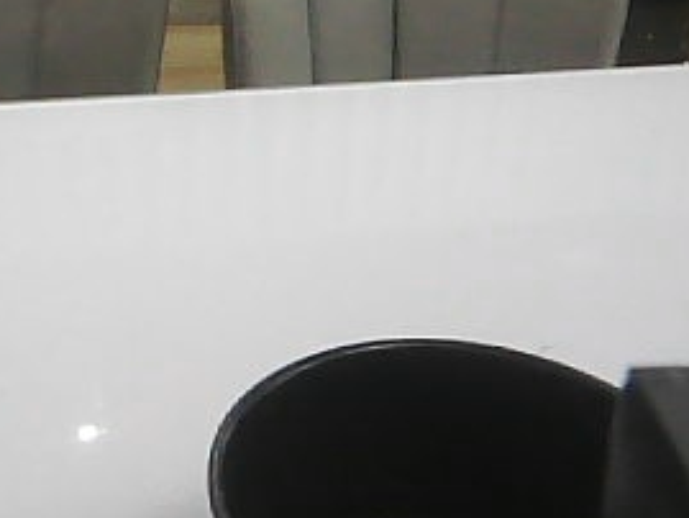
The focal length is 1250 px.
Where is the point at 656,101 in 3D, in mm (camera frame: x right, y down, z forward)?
(245, -125, 1004)

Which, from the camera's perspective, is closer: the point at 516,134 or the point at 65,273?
the point at 65,273

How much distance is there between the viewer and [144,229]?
743mm

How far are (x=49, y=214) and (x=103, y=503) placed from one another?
273 millimetres

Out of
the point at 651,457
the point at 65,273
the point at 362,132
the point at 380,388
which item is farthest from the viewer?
the point at 362,132

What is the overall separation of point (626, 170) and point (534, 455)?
0.433 m

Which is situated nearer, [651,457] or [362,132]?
[651,457]

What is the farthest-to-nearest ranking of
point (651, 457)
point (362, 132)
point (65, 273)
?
point (362, 132) → point (65, 273) → point (651, 457)

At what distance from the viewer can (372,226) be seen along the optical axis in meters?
0.770

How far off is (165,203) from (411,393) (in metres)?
0.331

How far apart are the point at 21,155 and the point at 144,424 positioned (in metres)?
0.313

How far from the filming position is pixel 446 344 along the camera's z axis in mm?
480

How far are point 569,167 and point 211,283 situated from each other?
0.300 meters

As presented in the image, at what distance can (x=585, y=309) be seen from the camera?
2.307ft

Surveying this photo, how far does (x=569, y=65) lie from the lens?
1.381m

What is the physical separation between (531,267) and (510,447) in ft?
0.875

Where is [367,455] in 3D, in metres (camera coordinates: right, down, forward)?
(0.008, 0.075, 0.495)

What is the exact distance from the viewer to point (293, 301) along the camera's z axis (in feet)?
2.237

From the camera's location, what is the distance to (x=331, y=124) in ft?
2.990

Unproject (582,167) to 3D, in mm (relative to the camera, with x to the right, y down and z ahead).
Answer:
(162, -63, 874)

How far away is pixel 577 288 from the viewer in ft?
2.372

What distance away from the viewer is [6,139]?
2.770ft
